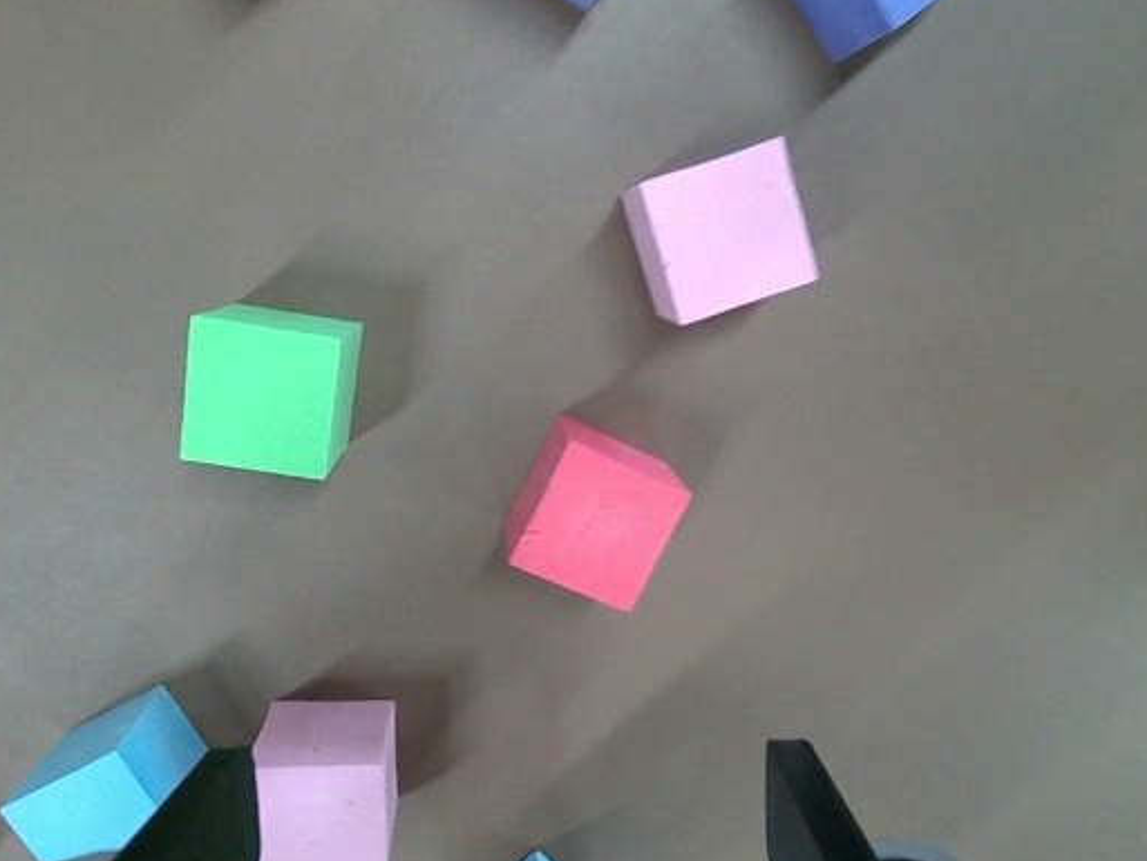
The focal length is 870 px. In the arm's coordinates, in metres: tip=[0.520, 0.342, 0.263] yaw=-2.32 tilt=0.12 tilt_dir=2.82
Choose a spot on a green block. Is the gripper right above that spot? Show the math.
Green block: pixel (267, 372)
Where the gripper would land: (512, 442)
Error right in the picture ~ -0.097 m
Error up in the picture ~ 0.046 m
Picture right, in the arm's axes = (cos(yaw), sin(yaw)) = (cos(-2.32), sin(-2.32)) = (-0.681, -0.732)
Picture up, in the arm's axes = (-sin(yaw), cos(yaw)) = (0.732, -0.681)
Move = error right * picture right + error up * picture up = -0.097 * (-0.681, -0.732) + 0.046 * (0.732, -0.681) = (0.100, 0.040) m
Target = tip + move = (0.520, 0.342) + (0.100, 0.040) = (0.620, 0.382) m
Distance to move = sqrt(0.100**2 + 0.040**2) = 0.108 m
Lined up (within 0.02 m)? 0.108 >= 0.02, so no
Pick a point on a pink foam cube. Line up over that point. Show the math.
Pink foam cube: pixel (327, 781)
Where the gripper would land: (512, 442)
Error right in the picture ~ -0.088 m
Error up in the picture ~ -0.143 m
Picture right, in the arm's axes = (cos(yaw), sin(yaw)) = (cos(-2.32), sin(-2.32)) = (-0.681, -0.732)
Picture up, in the arm's axes = (-sin(yaw), cos(yaw)) = (0.732, -0.681)
Move = error right * picture right + error up * picture up = -0.088 * (-0.681, -0.732) + (-0.143) * (0.732, -0.681) = (-0.045, 0.162) m
Target = tip + move = (0.520, 0.342) + (-0.045, 0.162) = (0.475, 0.504) m
Distance to move = sqrt((-0.045)**2 + 0.162**2) = 0.168 m
Lined up already (within 0.02 m)? 0.168 >= 0.02, so no
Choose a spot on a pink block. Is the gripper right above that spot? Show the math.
Pink block: pixel (721, 226)
Where the gripper would land: (512, 442)
Error right in the picture ~ 0.086 m
Error up in the picture ~ 0.101 m
Picture right, in the arm's axes = (cos(yaw), sin(yaw)) = (cos(-2.32), sin(-2.32)) = (-0.681, -0.732)
Picture up, in the arm's axes = (-sin(yaw), cos(yaw)) = (0.732, -0.681)
Move = error right * picture right + error up * picture up = 0.086 * (-0.681, -0.732) + 0.101 * (0.732, -0.681) = (0.015, -0.132) m
Target = tip + move = (0.520, 0.342) + (0.015, -0.132) = (0.535, 0.210) m
Distance to move = sqrt(0.015**2 + (-0.132)**2) = 0.133 m
Lined up (within 0.02 m)? 0.133 >= 0.02, so no
